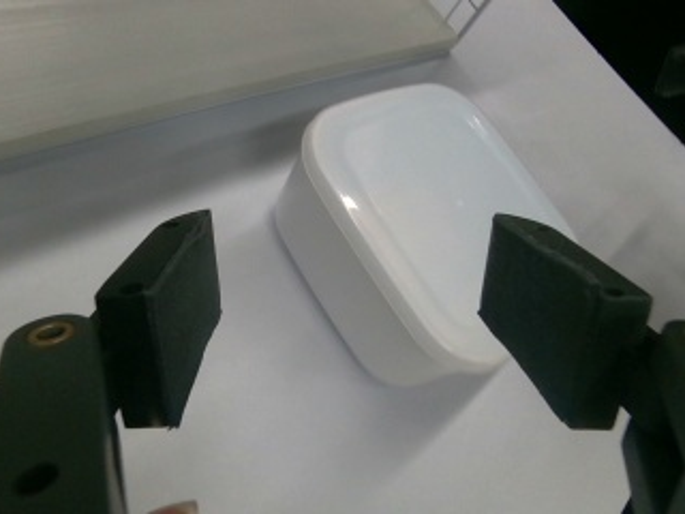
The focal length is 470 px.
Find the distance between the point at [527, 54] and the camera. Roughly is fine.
44 centimeters
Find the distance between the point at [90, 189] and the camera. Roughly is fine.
20 centimeters
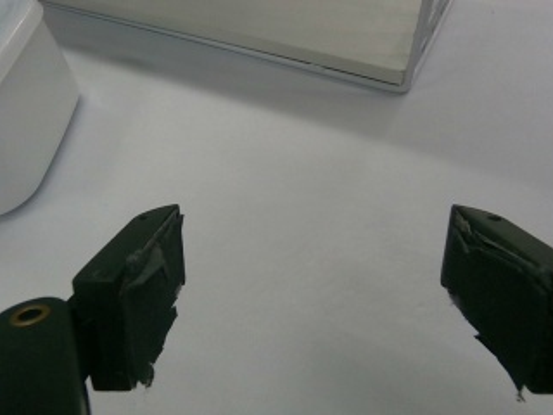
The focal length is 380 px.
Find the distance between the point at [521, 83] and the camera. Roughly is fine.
23 centimeters
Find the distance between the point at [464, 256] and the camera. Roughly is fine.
9 centimeters
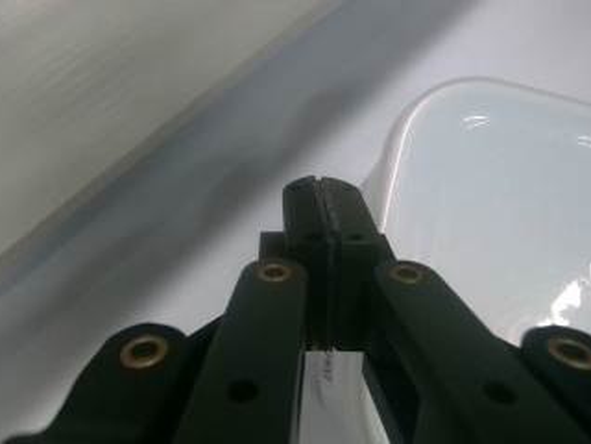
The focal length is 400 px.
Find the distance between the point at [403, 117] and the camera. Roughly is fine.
18 centimeters
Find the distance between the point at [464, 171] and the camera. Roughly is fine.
18 centimeters
